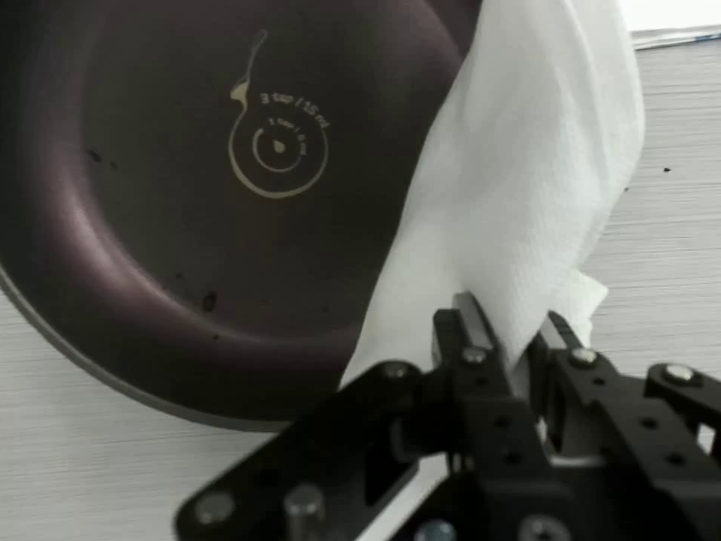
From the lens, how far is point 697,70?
1.052ft

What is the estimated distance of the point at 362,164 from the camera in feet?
1.090

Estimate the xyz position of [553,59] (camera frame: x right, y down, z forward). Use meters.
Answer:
(0.052, -0.057, 0.145)

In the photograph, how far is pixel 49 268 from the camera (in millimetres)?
315

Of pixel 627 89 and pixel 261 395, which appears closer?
pixel 627 89

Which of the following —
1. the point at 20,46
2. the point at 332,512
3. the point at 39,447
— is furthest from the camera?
the point at 39,447

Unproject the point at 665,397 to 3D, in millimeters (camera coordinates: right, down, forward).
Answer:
(65, 27, 114)

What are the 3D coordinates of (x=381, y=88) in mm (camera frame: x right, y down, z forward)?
(12, -106, 321)

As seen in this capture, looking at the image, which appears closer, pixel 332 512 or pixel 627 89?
pixel 332 512

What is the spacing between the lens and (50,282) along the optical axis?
314 millimetres

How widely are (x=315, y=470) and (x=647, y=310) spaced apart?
1.093ft

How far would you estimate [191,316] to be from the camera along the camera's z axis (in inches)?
13.82

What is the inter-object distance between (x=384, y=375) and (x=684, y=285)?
0.316m

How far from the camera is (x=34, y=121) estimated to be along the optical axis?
12.31 inches

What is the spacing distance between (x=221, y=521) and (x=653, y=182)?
1.116ft

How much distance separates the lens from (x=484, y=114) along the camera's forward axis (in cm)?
16.9

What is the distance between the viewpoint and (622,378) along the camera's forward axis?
121 mm

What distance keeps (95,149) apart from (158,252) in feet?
0.225

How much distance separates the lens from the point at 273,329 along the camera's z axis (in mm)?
356

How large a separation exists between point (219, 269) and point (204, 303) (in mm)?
24

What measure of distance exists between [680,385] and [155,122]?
0.994 ft

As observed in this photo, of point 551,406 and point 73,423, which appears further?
point 73,423

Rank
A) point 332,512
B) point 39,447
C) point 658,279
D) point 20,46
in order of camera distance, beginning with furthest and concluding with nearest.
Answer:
point 39,447 → point 658,279 → point 20,46 → point 332,512
